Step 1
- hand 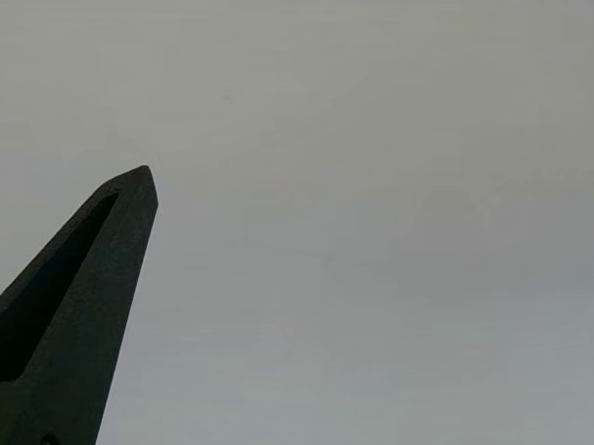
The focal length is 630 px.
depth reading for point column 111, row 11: 68.1 cm
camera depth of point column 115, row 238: 10.5 cm
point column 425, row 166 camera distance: 47.2 cm
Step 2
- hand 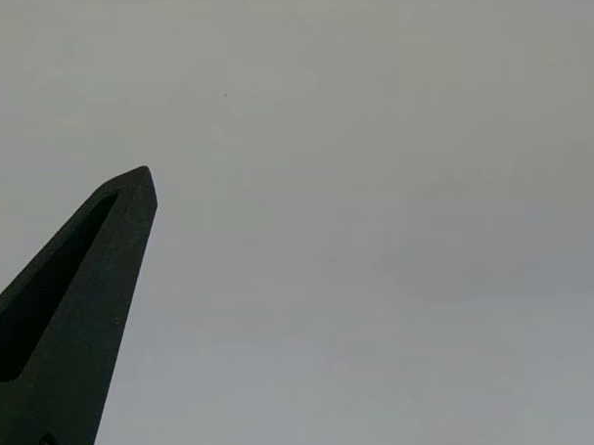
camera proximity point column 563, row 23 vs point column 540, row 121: point column 540, row 121
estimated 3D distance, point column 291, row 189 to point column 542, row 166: 19.1 cm
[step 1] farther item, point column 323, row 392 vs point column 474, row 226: point column 474, row 226
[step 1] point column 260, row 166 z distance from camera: 48.1 cm
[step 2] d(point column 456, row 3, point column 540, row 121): 21.9 cm
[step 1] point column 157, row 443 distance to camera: 32.8 cm
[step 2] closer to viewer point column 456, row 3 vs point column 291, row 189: point column 291, row 189
